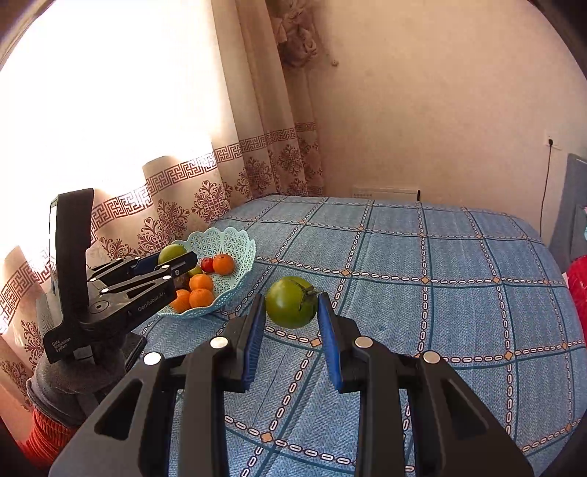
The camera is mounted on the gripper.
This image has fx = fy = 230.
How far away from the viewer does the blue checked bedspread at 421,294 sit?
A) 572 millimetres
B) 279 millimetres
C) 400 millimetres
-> B
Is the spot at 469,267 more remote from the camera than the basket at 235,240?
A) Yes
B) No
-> B
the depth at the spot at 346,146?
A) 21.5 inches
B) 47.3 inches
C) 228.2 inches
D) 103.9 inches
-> B
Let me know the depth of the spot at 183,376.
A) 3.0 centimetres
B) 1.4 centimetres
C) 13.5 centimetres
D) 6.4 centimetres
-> D
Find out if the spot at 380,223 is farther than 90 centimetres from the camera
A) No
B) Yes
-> A
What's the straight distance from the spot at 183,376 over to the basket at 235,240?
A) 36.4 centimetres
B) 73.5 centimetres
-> A
